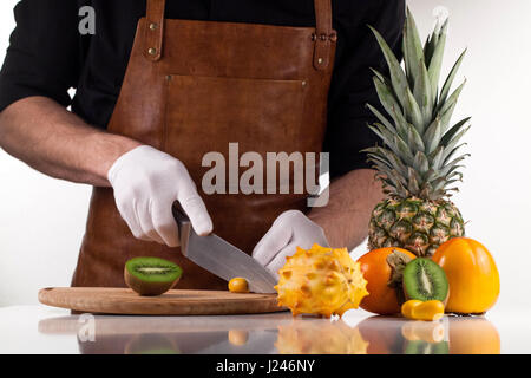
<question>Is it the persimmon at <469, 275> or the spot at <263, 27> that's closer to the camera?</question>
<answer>the persimmon at <469, 275></answer>
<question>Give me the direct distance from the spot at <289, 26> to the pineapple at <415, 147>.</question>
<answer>about 0.27 m</answer>
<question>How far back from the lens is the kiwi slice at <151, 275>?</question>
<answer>about 1.13 m</answer>
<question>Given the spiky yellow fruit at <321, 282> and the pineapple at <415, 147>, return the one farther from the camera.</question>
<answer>the pineapple</answer>
